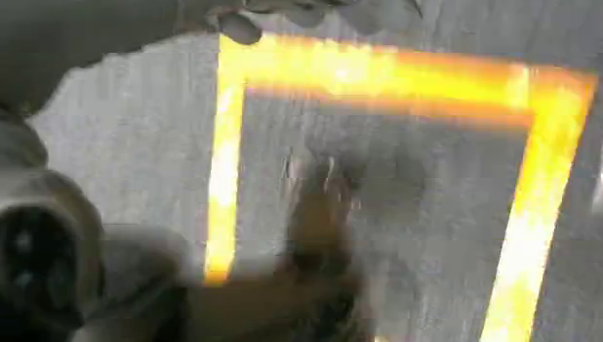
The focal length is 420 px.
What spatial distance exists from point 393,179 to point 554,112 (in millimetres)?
223

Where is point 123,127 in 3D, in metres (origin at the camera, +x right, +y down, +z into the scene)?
(-0.358, -0.089, 0.852)

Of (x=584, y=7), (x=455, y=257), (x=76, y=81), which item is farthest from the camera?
(x=76, y=81)

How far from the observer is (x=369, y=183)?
2.017ft

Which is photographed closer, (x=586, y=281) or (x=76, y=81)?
(x=586, y=281)

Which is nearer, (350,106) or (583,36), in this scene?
(583,36)

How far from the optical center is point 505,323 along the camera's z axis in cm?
58.5

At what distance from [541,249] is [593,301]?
89 millimetres

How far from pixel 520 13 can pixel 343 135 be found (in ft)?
0.92

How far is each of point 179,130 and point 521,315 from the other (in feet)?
2.08

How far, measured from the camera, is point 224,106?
72.2 centimetres

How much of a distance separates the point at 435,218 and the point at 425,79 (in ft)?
0.65

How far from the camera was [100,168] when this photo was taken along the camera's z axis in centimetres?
91.5

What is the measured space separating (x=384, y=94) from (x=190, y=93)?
358 mm

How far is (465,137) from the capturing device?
549mm

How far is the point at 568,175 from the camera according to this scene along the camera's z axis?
1.656 feet

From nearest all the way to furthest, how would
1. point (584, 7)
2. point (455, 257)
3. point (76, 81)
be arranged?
point (584, 7)
point (455, 257)
point (76, 81)

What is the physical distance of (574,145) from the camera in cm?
49.4

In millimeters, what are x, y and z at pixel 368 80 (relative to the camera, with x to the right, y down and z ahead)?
(96, -129, 589)

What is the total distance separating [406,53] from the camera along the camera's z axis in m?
0.56

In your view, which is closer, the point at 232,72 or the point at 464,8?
the point at 464,8

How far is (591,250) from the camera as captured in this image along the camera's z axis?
512mm

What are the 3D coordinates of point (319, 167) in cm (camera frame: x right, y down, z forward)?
(2.8, -0.6, 63.5)
